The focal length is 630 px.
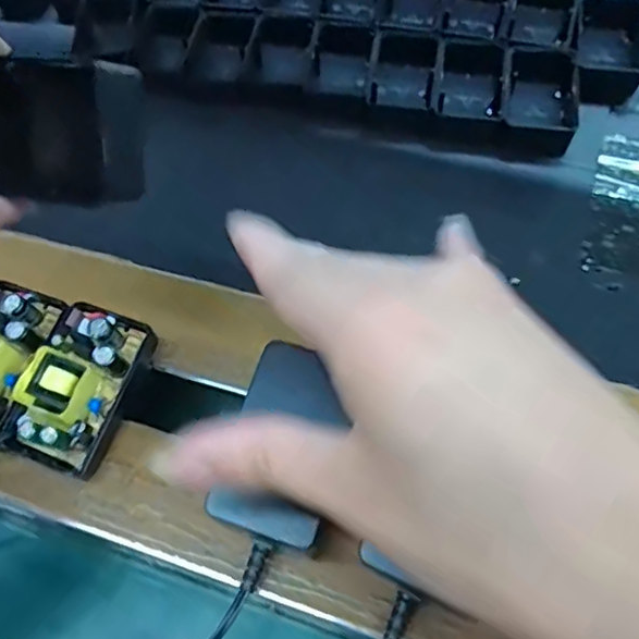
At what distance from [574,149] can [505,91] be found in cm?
5.6

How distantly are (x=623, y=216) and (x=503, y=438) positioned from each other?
1.000 feet

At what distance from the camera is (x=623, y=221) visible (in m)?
0.39

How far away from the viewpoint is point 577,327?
34.7 centimetres

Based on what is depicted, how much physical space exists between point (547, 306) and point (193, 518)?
8.74 inches

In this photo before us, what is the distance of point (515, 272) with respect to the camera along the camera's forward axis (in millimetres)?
359

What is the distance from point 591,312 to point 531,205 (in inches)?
3.04

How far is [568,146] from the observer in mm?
406

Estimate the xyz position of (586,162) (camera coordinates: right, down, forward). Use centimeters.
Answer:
(16.5, -9.7, 40.6)

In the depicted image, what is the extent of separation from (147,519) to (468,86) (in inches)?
13.75

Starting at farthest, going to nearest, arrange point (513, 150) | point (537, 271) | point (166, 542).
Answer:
point (513, 150)
point (537, 271)
point (166, 542)

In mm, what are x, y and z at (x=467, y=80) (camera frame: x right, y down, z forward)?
(100, -163, 443)

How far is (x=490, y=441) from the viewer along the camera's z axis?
130 mm

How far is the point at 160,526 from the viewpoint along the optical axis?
9.84 inches

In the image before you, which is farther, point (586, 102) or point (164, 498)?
point (586, 102)

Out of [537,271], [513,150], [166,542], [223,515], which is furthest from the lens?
[513,150]

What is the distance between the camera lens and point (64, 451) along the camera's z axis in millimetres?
258

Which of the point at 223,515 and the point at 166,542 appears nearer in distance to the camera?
the point at 223,515

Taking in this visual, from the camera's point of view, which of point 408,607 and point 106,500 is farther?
point 106,500

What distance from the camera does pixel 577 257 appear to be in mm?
369

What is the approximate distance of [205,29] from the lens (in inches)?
18.12

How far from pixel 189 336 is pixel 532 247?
0.20 m

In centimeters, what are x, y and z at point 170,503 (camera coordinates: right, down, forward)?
(-6.2, 7.6, 25.2)
